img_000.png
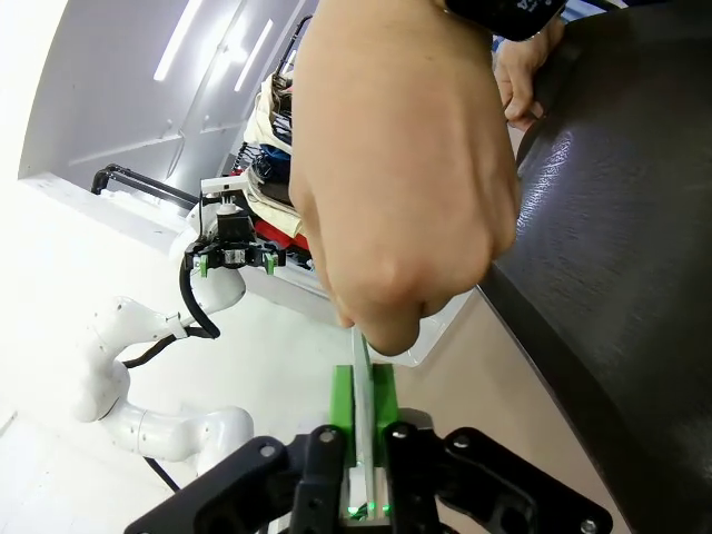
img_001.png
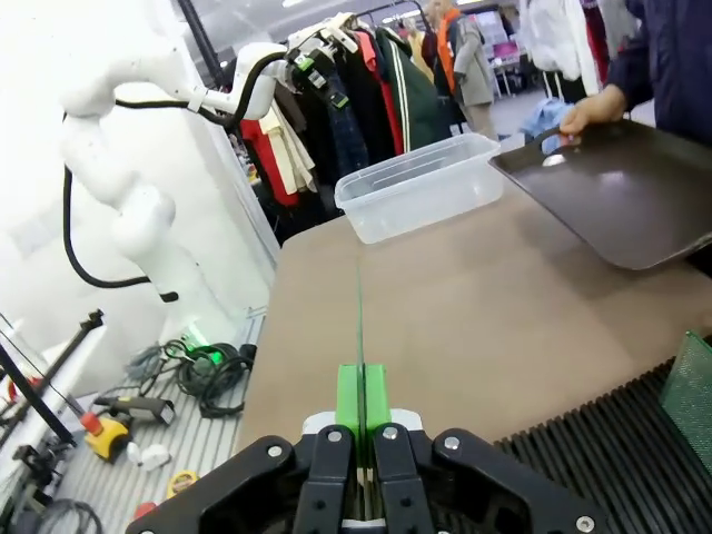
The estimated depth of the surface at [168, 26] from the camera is 5 feet.
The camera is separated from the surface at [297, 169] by 6 feet.
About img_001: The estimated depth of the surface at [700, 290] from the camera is 1 foot.
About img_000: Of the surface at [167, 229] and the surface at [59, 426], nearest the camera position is the surface at [167, 229].
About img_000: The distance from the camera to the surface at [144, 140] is 10 feet.
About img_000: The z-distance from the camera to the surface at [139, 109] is 8 feet.
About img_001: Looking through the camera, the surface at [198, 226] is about 6 feet away.
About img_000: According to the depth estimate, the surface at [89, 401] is 2 feet from the camera.
